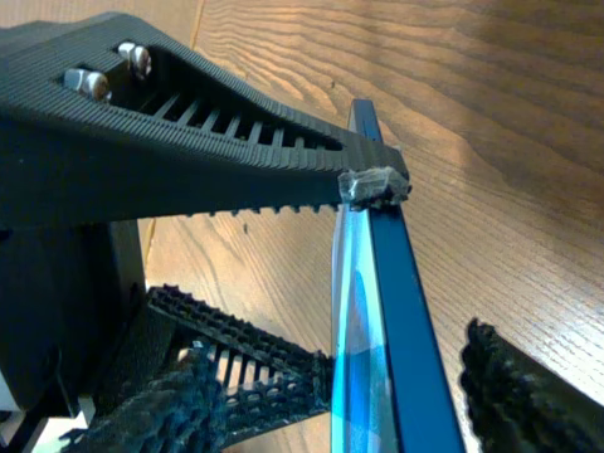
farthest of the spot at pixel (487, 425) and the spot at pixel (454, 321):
The spot at pixel (454, 321).
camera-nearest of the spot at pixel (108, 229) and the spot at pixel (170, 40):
The spot at pixel (170, 40).
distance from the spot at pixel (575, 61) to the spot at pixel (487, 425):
17 cm.
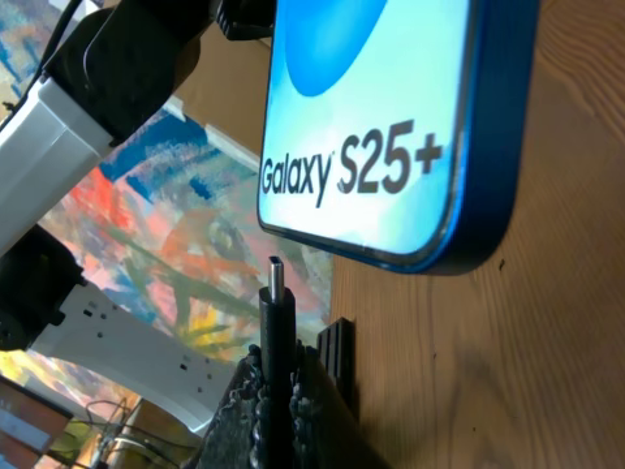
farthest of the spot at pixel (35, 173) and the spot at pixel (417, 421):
The spot at pixel (417, 421).
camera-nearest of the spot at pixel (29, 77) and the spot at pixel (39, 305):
The spot at pixel (39, 305).
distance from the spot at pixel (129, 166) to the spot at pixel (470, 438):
87 cm.
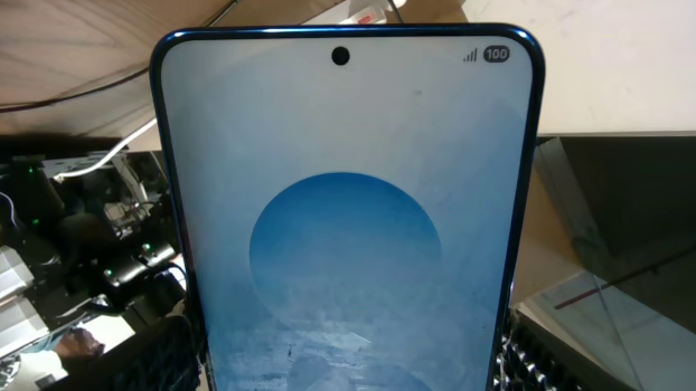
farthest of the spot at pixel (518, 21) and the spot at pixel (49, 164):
The spot at pixel (518, 21).
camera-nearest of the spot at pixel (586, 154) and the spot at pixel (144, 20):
The spot at pixel (144, 20).
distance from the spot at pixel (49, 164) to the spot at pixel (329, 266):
54 cm.
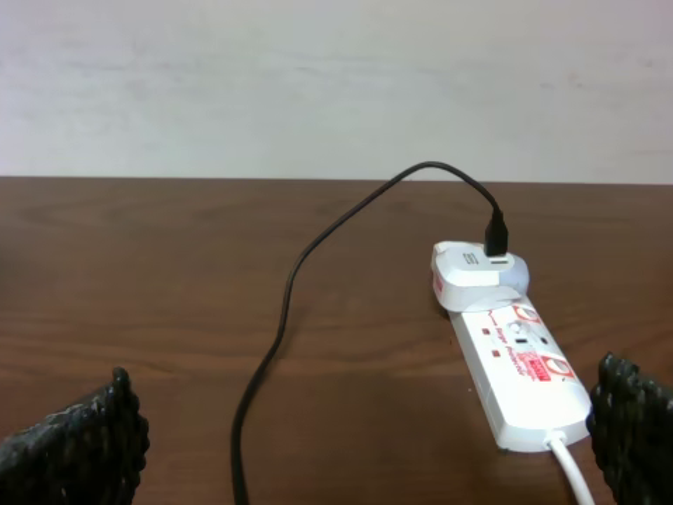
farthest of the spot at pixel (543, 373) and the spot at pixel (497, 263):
The spot at pixel (497, 263).
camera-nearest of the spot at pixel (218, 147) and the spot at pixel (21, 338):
The spot at pixel (21, 338).
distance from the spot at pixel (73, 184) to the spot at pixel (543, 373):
58 cm.
